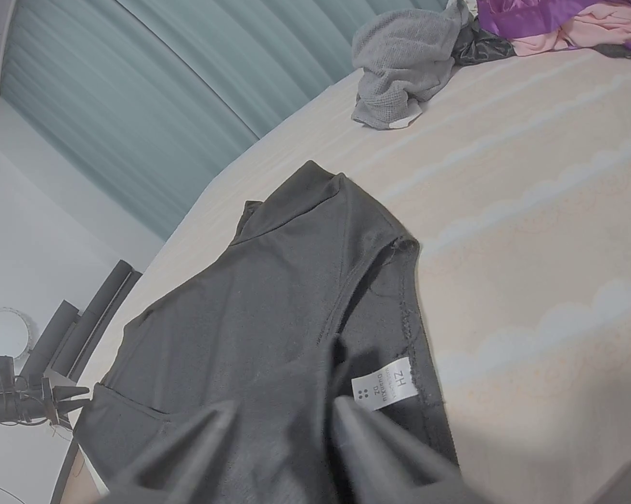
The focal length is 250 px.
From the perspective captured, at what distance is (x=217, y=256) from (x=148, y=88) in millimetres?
1766

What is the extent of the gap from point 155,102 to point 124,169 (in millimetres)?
779

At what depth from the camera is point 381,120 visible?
0.301m

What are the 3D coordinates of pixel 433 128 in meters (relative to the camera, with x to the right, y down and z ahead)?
(0.128, -0.132, 0.246)

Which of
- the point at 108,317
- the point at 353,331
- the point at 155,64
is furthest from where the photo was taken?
the point at 108,317

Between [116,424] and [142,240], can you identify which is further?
[142,240]

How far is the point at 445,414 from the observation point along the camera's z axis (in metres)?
0.089

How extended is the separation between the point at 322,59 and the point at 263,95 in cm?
39.8

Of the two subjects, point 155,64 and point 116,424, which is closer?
point 116,424

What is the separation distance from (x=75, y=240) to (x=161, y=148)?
3.985ft

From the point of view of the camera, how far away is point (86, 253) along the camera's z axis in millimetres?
1734

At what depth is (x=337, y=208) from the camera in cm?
24.3

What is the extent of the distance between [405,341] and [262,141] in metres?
1.195

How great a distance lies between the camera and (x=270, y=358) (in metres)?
0.165

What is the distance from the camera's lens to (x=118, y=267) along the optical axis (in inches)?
73.99

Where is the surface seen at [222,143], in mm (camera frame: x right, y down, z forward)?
(-629, -772, 1597)

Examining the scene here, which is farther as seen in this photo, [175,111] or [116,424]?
[175,111]

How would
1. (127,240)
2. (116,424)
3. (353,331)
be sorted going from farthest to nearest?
(127,240)
(116,424)
(353,331)

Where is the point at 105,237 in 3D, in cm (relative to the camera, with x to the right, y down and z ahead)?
(-197.1, -18.2, 186.2)

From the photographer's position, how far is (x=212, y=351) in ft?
0.694

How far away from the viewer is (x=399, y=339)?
122 millimetres

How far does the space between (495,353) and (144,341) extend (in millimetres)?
471

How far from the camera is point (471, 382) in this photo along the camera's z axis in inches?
3.58
